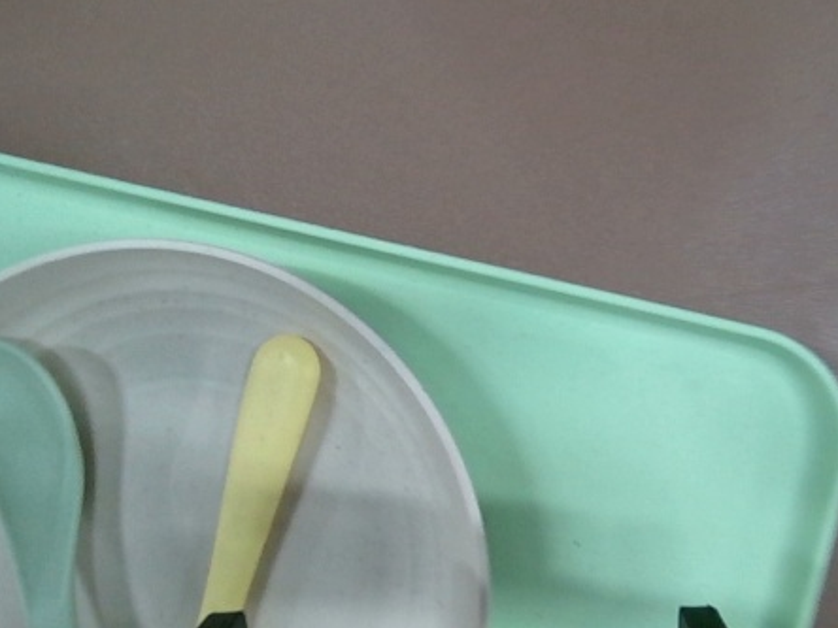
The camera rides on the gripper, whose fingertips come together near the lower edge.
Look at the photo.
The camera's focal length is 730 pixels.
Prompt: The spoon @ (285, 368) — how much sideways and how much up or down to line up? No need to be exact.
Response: left: 2 inches and up: 2 inches

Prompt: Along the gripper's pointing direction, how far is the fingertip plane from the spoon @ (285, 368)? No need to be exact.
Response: around 2 inches

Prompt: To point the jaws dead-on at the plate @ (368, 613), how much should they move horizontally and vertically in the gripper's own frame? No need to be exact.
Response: left: 1 inch and down: 1 inch

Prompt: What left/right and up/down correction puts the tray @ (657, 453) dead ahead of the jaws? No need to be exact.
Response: right: 2 inches and up: 1 inch

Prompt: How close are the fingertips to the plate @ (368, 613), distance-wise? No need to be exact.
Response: around 3 inches

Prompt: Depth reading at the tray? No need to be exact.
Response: around 9 inches

